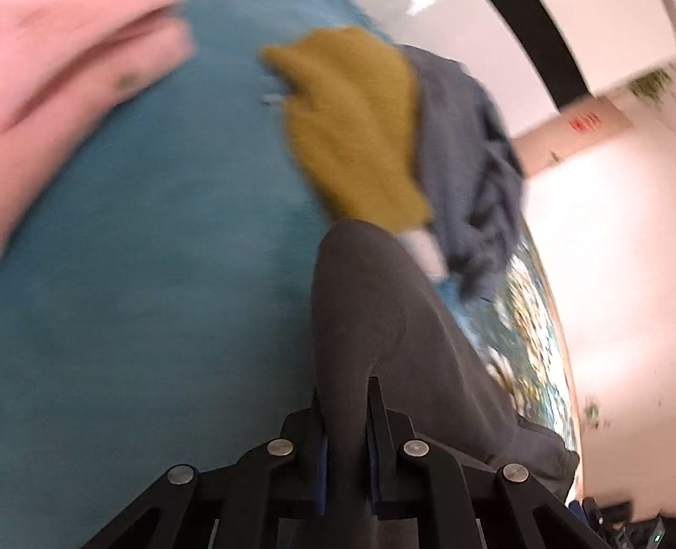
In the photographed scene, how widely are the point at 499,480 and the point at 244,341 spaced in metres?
0.139

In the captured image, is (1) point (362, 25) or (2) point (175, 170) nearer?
(2) point (175, 170)

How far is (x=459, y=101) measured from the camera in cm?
36.4

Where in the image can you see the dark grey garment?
(379,307)

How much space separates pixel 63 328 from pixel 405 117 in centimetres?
35.7

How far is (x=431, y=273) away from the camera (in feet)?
1.089

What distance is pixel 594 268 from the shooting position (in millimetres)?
1965

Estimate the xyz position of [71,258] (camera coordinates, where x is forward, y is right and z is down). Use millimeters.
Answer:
(112, -122, -10)

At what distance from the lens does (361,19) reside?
906 millimetres

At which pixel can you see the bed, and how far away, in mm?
[125,349], 117 mm

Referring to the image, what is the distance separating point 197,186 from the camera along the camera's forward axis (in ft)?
0.605

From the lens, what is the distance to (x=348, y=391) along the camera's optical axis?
0.300 ft

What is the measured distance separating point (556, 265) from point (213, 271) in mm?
2809

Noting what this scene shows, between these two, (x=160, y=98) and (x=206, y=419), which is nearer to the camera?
(x=206, y=419)

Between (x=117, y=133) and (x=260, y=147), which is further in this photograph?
(x=260, y=147)

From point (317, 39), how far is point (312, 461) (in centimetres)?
42.3

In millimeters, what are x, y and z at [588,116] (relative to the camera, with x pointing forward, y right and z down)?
(2342, 2596, -1720)

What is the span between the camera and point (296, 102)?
0.301 metres

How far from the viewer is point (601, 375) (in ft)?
5.354
